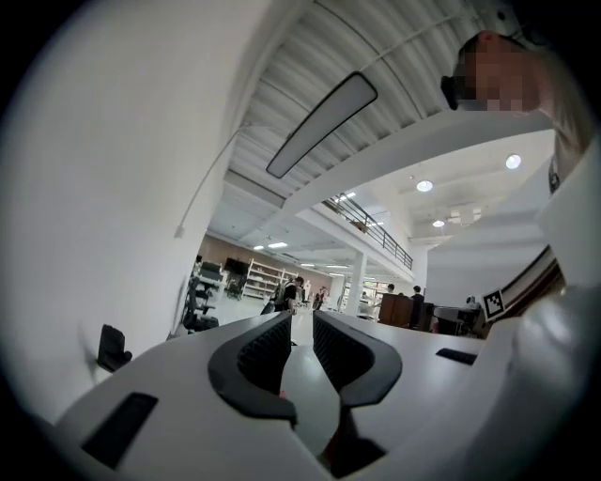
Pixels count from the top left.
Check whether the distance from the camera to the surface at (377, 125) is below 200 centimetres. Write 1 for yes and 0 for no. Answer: 1
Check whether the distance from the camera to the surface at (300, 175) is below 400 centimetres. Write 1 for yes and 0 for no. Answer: 1
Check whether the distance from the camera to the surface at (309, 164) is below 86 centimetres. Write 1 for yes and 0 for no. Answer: 0
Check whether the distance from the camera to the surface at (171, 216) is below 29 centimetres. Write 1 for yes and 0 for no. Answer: 0
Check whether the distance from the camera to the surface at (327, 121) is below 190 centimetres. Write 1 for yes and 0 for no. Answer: 1
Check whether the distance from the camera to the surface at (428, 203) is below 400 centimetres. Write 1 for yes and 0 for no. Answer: 0
